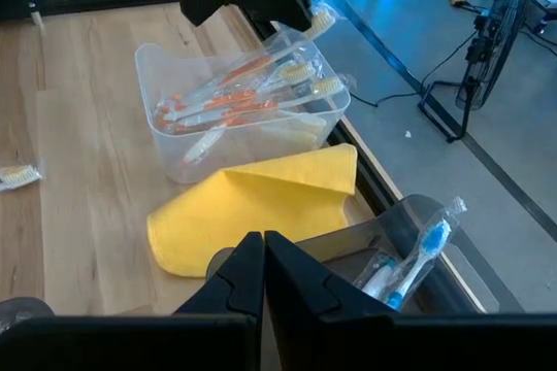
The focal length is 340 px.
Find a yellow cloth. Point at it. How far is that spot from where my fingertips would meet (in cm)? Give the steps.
Where the fingertips would meet: at (267, 242), depth ≈ 10.9 cm
Yellow cloth: at (283, 195), depth ≈ 32.8 cm
Forward = object depth - fingertip depth = 32.8 - 10.9 = 21.9 cm
Right of the fingertips ≈ 3.6 cm
Down from the fingertips ≈ -0.9 cm
Distance = √(forward² + right² + down²) = √(21.9² + 3.6² + (-0.9)²) = 22.2 cm
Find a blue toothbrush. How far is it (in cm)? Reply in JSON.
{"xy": [433, 241], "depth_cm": 24.4}
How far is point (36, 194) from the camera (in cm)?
32.9
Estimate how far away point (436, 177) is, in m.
1.555
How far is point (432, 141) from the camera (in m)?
1.696
